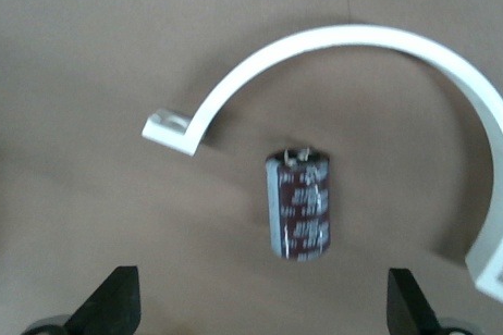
Seen from the wrist camera, is moving the dark cylindrical electrolytic capacitor at (297, 171) toward the white curved plastic hook at (179, 132) a move to the right or to the left? Answer: left
Quick one: down or up in the image to get the gripper clear of the dark cylindrical electrolytic capacitor at (297, 171)? Answer: down
Should the gripper move down or up in the image to stay away from the white curved plastic hook at (179, 132)? Answer: down
Would advancing the gripper 1 cm along its pointing direction leave the fingertips short of the point level with the dark cylindrical electrolytic capacitor at (297, 171)? Return a boolean. Answer: true
